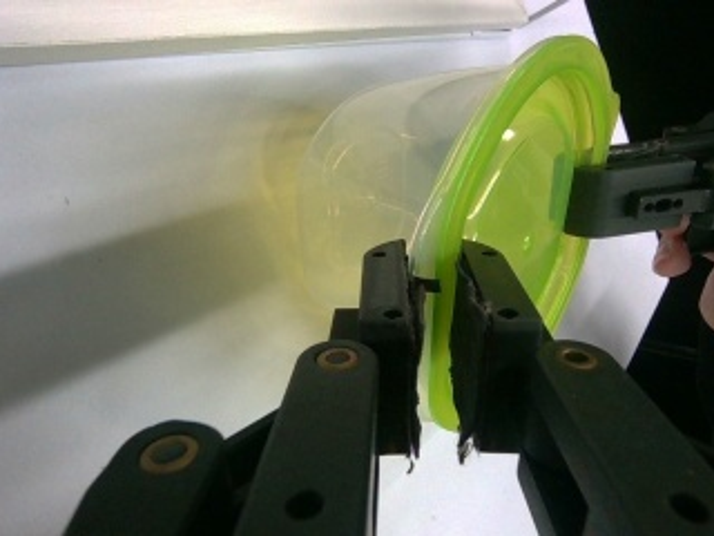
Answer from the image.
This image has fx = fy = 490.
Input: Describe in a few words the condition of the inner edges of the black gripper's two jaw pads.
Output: Ragged, with frayed bits
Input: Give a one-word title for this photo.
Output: Gripping
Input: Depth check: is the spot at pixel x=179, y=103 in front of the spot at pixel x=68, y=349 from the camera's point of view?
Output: no
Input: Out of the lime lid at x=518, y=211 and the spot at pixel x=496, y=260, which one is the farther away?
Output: the lime lid at x=518, y=211
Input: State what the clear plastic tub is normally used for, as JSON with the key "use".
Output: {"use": "storing food"}
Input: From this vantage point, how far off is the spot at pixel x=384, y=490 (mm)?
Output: 172 mm
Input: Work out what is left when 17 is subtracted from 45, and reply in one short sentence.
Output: Subtracting 17 from 45 leaves 28.
